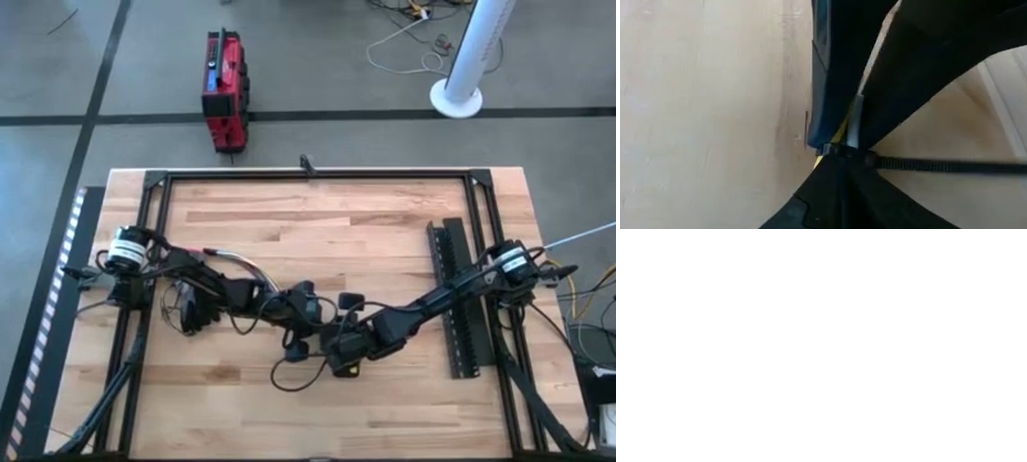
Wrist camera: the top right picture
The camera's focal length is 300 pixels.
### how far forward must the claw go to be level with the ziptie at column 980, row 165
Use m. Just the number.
0.014

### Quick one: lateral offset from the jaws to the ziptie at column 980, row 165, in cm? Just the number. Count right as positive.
+5.8

